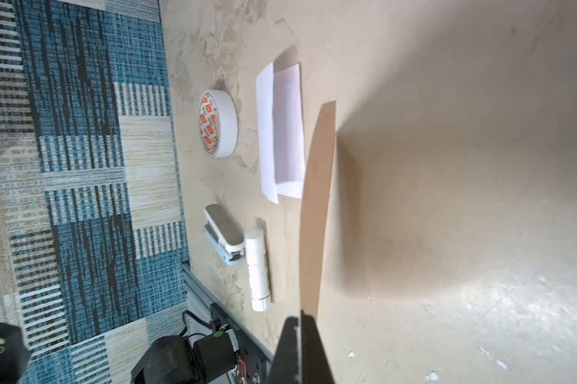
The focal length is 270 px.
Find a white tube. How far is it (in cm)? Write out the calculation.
Pixel: (254, 237)
Edges: (253, 229), (262, 311)
Apparent size = √((262 − 253)² + (311 − 229)²) = 82 px
Actual size ≈ 9.9 cm
Depth = focal length × actual size / apparent size = 270 × 9.9 / 82 = 32.6 cm
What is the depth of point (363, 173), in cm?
21.4
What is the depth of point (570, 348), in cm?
13.0
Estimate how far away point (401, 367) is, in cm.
20.8
